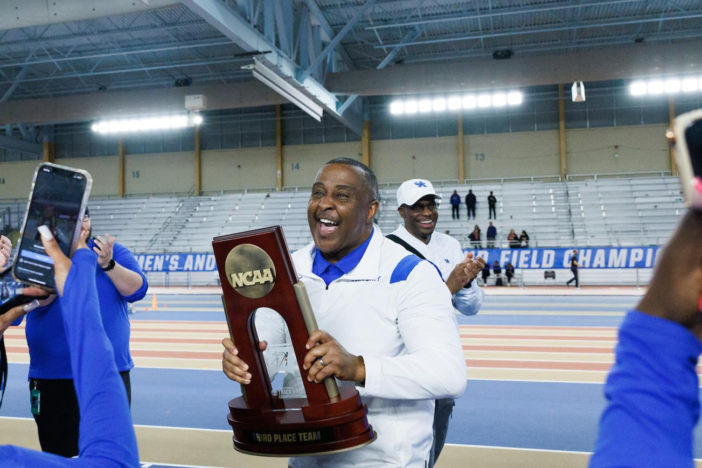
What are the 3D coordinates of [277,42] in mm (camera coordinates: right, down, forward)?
(-2075, -5341, 19134)

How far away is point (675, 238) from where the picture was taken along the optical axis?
0.80 m

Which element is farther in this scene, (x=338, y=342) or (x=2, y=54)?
(x=2, y=54)

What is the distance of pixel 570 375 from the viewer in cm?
928

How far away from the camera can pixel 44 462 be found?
1.06 m

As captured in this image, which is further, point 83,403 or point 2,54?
point 2,54

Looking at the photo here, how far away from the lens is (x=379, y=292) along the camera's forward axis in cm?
248

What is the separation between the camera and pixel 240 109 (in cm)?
3348

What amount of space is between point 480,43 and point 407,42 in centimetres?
371

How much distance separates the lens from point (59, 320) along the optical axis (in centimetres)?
400

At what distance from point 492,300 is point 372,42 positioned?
11.3 m

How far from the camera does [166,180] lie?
3491cm

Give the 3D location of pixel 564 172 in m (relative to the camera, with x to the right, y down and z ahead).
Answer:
(9.45, -2.68, 30.86)

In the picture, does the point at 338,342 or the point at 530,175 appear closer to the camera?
the point at 338,342

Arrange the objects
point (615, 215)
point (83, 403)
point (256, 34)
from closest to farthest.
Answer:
point (83, 403), point (256, 34), point (615, 215)

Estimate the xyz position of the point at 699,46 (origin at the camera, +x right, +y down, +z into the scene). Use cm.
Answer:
(1024, -551, 2103)

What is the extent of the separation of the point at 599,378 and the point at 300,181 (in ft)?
82.5

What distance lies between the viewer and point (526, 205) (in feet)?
97.3

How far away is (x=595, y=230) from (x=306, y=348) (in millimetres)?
27653

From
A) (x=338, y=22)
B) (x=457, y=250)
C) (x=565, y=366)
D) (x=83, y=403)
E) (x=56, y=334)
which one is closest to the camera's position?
(x=83, y=403)

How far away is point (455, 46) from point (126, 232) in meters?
17.1

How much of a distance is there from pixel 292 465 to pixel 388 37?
81.0ft

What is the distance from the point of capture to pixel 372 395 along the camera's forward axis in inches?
86.4
